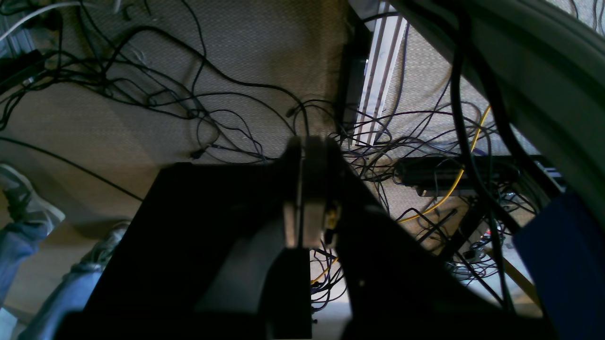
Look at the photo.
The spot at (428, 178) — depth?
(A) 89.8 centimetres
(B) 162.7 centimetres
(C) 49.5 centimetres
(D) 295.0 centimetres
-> (A)
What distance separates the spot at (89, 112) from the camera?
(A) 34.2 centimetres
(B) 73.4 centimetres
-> (B)
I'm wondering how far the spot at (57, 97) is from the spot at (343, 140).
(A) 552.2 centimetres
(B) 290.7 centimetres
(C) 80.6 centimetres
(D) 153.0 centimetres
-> (C)
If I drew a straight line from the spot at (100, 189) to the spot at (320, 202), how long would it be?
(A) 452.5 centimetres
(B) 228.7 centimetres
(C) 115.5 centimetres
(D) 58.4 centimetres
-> (C)
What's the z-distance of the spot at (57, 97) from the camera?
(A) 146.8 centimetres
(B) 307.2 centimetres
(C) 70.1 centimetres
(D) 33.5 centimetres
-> (C)
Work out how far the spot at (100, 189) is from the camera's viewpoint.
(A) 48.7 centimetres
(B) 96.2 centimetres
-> (B)
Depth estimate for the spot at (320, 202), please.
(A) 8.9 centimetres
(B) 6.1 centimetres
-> (A)
